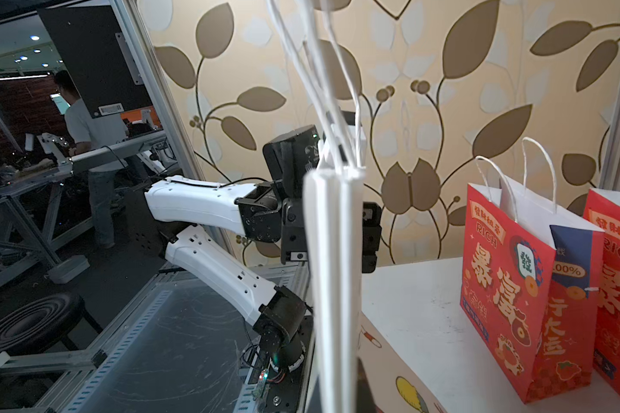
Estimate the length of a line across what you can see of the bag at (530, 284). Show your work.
True size ≈ 29.5 cm
Endpoints: (523, 401), (536, 194)
Size in pixels = √((536 − 523)² + (401 − 194)²) = 207 px
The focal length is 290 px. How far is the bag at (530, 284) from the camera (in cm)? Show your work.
Distance from the camera = focal length × true size ÷ size in pixels = 290 × 29.5 ÷ 207 = 41.3 cm
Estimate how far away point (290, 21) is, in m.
0.61
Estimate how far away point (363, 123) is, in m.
0.69
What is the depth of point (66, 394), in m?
0.62
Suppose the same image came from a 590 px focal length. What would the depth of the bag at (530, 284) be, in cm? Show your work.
Distance from the camera = focal length × true size ÷ size in pixels = 590 × 29.5 ÷ 207 = 84.1 cm
